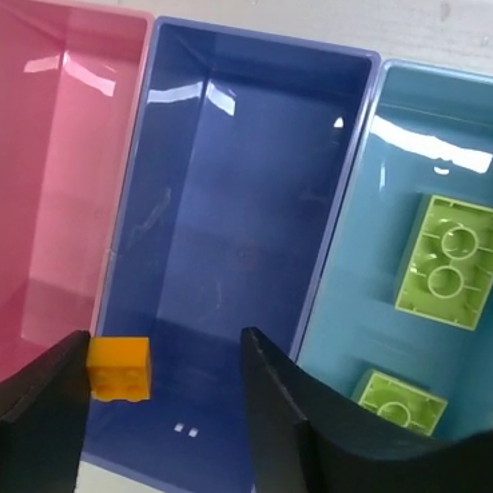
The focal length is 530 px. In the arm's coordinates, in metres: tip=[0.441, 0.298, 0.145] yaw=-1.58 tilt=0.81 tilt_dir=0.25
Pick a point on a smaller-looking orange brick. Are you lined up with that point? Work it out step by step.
Smaller-looking orange brick: at (118, 360)
Going straight down, the gripper lands at: (166, 341)
Error right in the picture: about -0.007 m
Error up in the picture: about -0.001 m
Picture right, in the arm's axes = (cos(yaw), sin(yaw)) = (cos(-1.58), sin(-1.58)) = (-0.009, -1.000)
Picture up, in the arm's axes = (-sin(yaw), cos(yaw)) = (1.000, -0.009)
Move = error right * picture right + error up * picture up = -0.007 * (-0.009, -1.000) + (-0.001) * (1.000, -0.009) = (-0.001, 0.007) m
Goal = tip + move = (0.441, 0.298) + (-0.001, 0.007) = (0.440, 0.305) m
Distance to move = sqrt((-0.001)^2 + 0.007^2) = 0.007 m
Lined up (within 0.02 m)? 0.007 < 0.02, so yes
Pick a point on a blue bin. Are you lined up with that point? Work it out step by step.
Blue bin: at (251, 116)
Going straight down, the gripper lands at: (166, 341)
Error right in the picture: about 0.009 m
Error up in the picture: about 0.080 m
Picture right, in the arm's axes = (cos(yaw), sin(yaw)) = (cos(-1.58), sin(-1.58)) = (-0.009, -1.000)
Picture up, in the arm's axes = (-sin(yaw), cos(yaw)) = (1.000, -0.009)
Move = error right * picture right + error up * picture up = 0.009 * (-0.009, -1.000) + 0.080 * (1.000, -0.009) = (0.080, -0.010) m
Goal = tip + move = (0.441, 0.298) + (0.080, -0.010) = (0.521, 0.288) m
Distance to move = sqrt(0.080^2 + (-0.010)^2) = 0.081 m
Lined up (within 0.02 m)? 0.081 >= 0.02, so no
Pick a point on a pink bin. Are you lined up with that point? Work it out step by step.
Pink bin: at (52, 68)
Going straight down, the gripper lands at: (166, 341)
Error right in the picture: about -0.085 m
Error up in the picture: about 0.108 m
Picture right, in the arm's axes = (cos(yaw), sin(yaw)) = (cos(-1.58), sin(-1.58)) = (-0.009, -1.000)
Picture up, in the arm's axes = (-sin(yaw), cos(yaw)) = (1.000, -0.009)
Move = error right * picture right + error up * picture up = -0.085 * (-0.009, -1.000) + 0.108 * (1.000, -0.009) = (0.109, 0.084) m
Goal = tip + move = (0.441, 0.298) + (0.109, 0.084) = (0.550, 0.382) m
Distance to move = sqrt(0.109^2 + 0.084^2) = 0.138 m
Lined up (within 0.02 m)? 0.138 >= 0.02, so no
